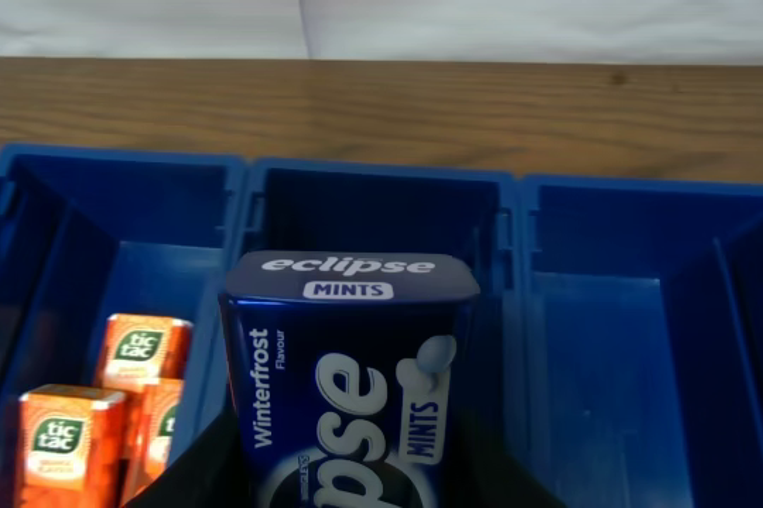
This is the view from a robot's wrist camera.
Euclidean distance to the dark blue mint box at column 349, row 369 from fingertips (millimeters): 36
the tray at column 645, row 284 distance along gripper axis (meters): 0.124
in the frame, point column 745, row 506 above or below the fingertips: below
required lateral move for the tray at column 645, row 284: right
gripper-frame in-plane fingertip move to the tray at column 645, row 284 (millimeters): 139 to the right and 45 down
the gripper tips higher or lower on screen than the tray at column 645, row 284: lower
